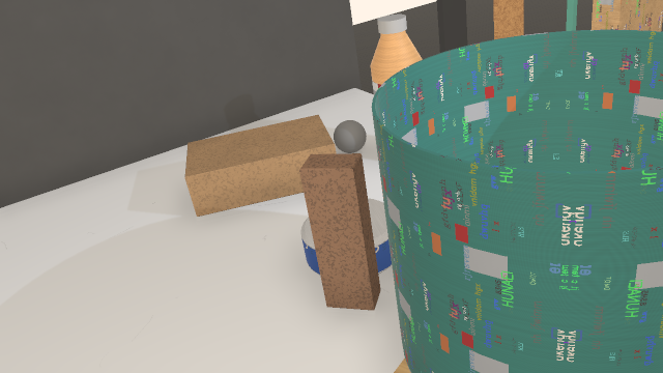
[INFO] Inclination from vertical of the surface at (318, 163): 89°
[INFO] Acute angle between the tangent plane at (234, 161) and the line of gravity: 89°
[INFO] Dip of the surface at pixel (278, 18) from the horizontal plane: 90°
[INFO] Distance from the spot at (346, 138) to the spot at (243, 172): 0.137 m
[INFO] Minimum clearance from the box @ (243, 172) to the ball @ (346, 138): 0.010 m
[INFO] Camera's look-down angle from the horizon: 28°
